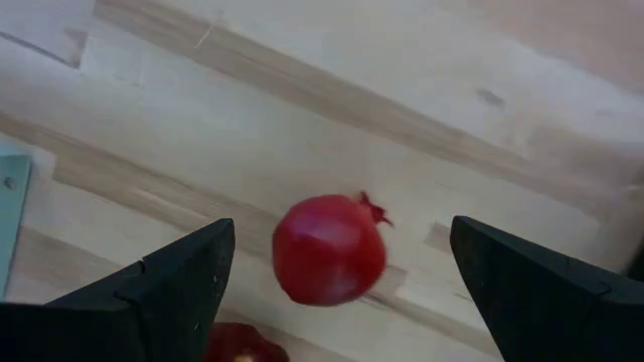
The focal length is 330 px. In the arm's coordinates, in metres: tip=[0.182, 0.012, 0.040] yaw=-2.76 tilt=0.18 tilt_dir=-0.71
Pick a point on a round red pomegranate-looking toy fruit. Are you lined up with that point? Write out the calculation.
Round red pomegranate-looking toy fruit: pixel (329, 249)
Spot straight below the gripper: (351, 221)
Offset right in the picture ≈ -0.008 m
Offset up in the picture ≈ -0.009 m
Picture right, in the arm's axes = (cos(yaw), sin(yaw)) = (cos(-2.76), sin(-2.76)) = (-0.928, -0.372)
Picture up, in the arm's axes = (-sin(yaw), cos(yaw)) = (0.372, -0.928)
Move = offset right · picture right + offset up · picture up = -0.008 · (-0.928, -0.372) + (-0.009) · (0.372, -0.928) = (0.004, 0.011) m
Target = tip + move = (0.182, 0.012) + (0.004, 0.011) = (0.186, 0.023) m
Length of the move = √(0.004² + 0.011²) = 0.012 m
Lined up (within 0.02 m)? 0.012 < 0.02, so yes
